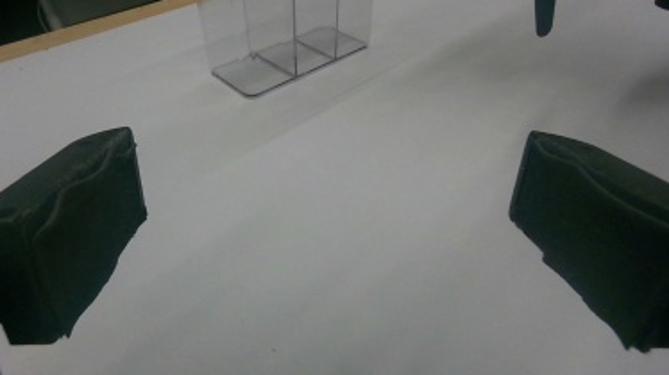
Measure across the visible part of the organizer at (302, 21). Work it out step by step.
Physical size ≈ 13.3 cm
Edges: (203, 21), (369, 21)
Size in the image = 369 − 203 = 166 px
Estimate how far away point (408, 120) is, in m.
0.256
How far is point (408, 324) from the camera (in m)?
0.152
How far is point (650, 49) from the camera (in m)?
0.324
